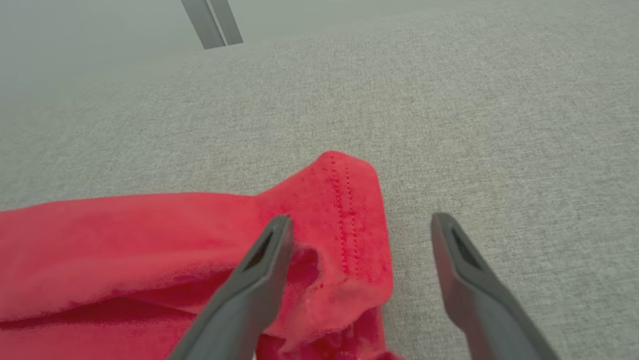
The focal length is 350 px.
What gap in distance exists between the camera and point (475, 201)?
6.27 inches

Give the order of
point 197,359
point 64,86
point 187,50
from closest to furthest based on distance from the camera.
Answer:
point 197,359 < point 64,86 < point 187,50

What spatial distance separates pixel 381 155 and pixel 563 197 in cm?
9.1

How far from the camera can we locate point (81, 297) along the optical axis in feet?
0.487

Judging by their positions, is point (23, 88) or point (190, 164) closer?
point (190, 164)

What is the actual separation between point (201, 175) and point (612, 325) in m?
0.208

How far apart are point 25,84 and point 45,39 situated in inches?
5.00

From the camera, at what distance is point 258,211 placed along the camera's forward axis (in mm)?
167

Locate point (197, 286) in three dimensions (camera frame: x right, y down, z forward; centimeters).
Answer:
(-5.0, 4.4, 14.5)

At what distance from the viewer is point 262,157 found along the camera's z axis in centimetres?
21.1

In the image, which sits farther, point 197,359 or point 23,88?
point 23,88

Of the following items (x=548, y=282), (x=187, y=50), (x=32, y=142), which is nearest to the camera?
(x=548, y=282)

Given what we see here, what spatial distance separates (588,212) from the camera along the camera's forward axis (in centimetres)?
14.4

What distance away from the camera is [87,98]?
32.8 centimetres

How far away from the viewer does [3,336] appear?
16.1cm

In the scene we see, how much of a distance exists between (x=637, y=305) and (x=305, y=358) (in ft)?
0.414

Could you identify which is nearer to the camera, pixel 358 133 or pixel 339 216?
pixel 339 216

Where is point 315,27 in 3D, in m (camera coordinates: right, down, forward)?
(-0.006, -0.280, 0.654)

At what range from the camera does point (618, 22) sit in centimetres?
25.6

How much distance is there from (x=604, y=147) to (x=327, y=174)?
0.148 m

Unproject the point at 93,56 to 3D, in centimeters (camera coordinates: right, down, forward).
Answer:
(-43.7, -23.9, 70.8)

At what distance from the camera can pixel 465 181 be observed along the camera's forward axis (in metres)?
0.169

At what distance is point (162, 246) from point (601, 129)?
0.762 feet
